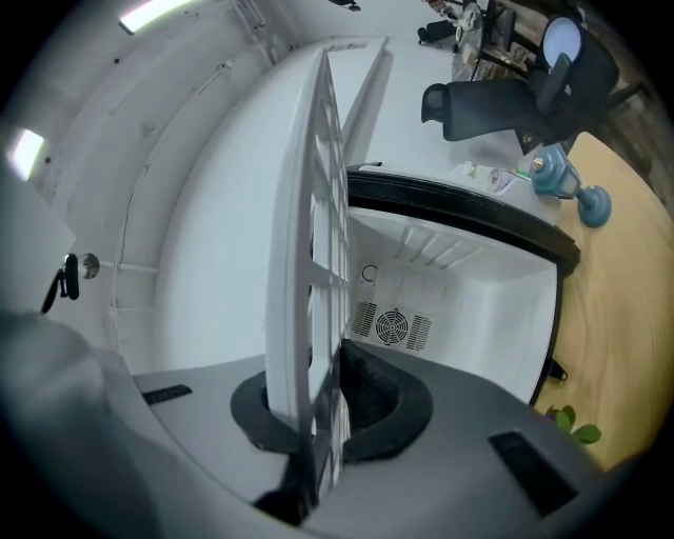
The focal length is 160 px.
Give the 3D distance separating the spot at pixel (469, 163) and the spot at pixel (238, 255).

1127 mm.

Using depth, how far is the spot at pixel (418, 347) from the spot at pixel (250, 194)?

1167 mm.

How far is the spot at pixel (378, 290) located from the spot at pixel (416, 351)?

196 mm.

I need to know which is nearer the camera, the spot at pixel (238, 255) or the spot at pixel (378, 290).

The spot at pixel (378, 290).

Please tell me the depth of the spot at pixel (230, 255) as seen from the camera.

883 mm.

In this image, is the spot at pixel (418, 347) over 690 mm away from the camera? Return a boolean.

False

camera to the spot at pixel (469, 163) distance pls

321 mm.

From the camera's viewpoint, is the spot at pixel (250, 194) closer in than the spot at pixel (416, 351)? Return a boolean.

False

